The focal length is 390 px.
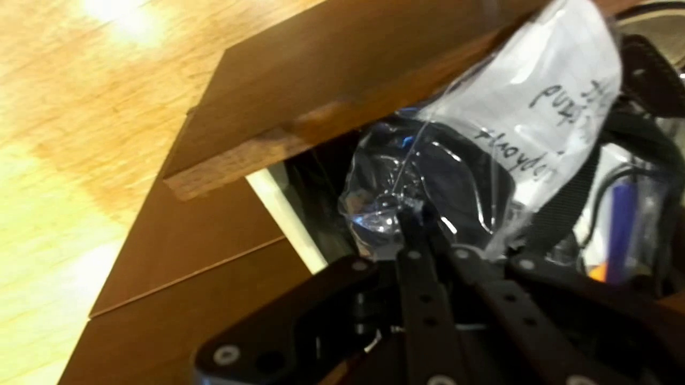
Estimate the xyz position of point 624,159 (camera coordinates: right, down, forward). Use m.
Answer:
(0.173, -0.022, 0.244)

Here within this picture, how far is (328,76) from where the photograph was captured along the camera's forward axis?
7.62 inches

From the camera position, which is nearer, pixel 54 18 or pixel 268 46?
pixel 268 46

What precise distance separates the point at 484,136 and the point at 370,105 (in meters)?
0.05

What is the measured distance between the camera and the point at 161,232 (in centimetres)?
61.7

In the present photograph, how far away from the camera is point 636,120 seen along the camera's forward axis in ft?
0.76

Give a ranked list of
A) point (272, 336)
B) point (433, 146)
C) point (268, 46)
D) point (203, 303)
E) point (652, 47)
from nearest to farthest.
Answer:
1. point (272, 336)
2. point (433, 146)
3. point (652, 47)
4. point (268, 46)
5. point (203, 303)

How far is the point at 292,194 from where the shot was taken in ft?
0.73

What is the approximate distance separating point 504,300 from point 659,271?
24.5 centimetres

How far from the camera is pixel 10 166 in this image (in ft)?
3.81

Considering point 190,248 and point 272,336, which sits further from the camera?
point 190,248

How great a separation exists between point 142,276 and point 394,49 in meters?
0.50

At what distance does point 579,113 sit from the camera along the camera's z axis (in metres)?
0.16

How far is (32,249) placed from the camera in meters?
1.31

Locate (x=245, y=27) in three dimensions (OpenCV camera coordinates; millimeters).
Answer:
(-266, -451, 1052)

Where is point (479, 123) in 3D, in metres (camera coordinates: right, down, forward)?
(0.056, -0.030, 0.165)

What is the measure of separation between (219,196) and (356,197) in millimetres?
497

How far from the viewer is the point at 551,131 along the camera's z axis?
6.53 inches

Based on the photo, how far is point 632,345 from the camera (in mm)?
97

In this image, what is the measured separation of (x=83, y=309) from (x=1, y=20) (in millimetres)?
997

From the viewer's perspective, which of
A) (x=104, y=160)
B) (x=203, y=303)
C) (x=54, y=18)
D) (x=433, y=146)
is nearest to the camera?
(x=433, y=146)

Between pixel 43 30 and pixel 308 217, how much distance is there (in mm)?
1144

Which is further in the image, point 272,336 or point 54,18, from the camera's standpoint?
point 54,18
